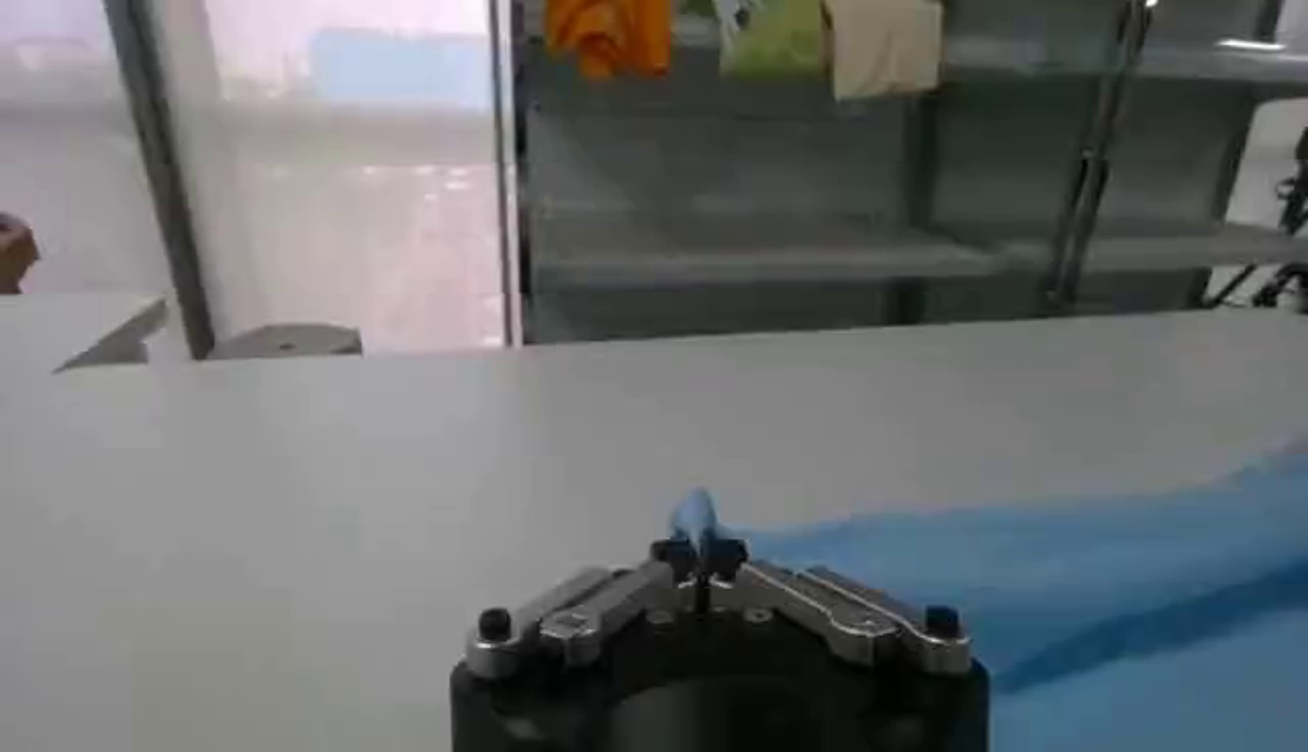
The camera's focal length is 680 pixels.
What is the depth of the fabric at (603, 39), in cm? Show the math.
Actual span ≈ 17.8 cm
Opposite edges: (546, 39), (671, 39)
Span in pixels = 671 − 546 = 125 px
Distance = focal length × actual span ÷ span in pixels = 680 × 17.8 ÷ 125 = 96.8 cm
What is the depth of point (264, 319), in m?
1.550
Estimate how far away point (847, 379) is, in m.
0.518
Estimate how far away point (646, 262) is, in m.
1.098
